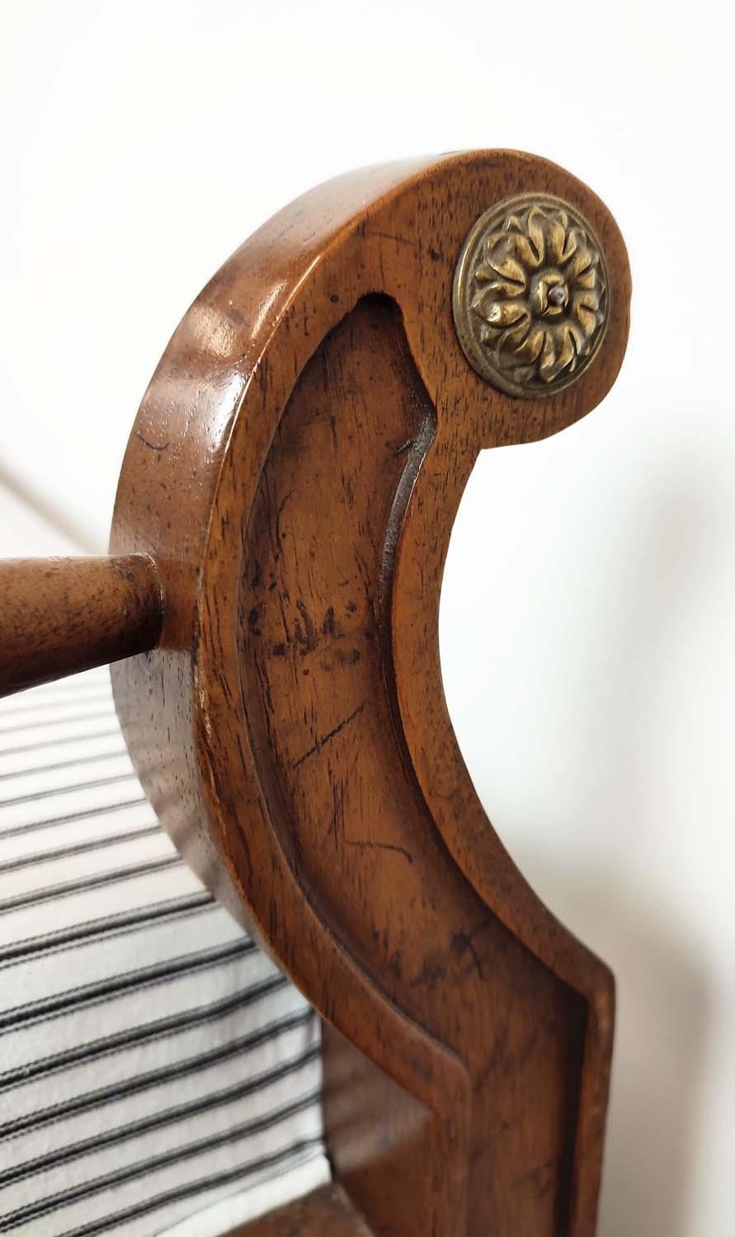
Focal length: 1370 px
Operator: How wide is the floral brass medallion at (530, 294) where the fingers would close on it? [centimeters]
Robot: 4.0 centimeters.
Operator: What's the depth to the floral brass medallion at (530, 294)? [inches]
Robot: 10.6 inches.
